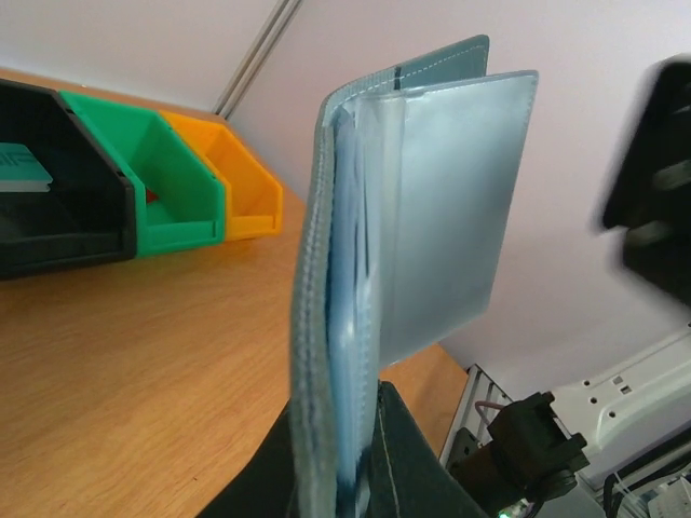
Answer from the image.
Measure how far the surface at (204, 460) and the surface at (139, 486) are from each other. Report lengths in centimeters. about 5.2 centimeters
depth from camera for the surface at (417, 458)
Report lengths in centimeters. about 6.2 centimeters
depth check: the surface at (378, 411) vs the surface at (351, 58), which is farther the surface at (351, 58)
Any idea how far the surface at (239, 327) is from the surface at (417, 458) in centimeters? about 41.3 centimeters
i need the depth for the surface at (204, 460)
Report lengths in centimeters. about 32.2 centimeters
